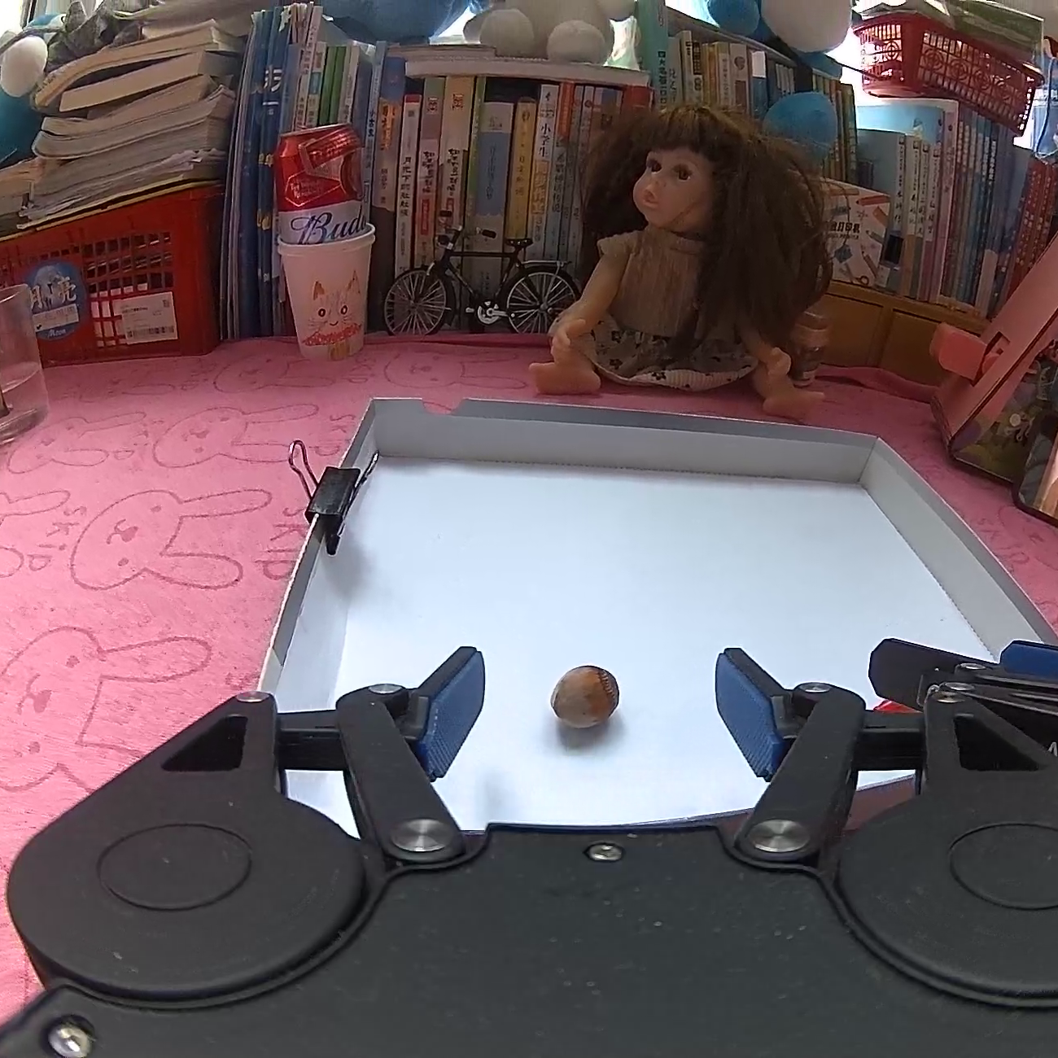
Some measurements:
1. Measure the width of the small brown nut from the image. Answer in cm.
roughly 2.2cm
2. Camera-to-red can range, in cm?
roughly 33.9cm
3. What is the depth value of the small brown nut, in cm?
roughly 18.1cm
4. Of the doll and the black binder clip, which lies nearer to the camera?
the black binder clip
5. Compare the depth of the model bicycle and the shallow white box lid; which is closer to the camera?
the shallow white box lid
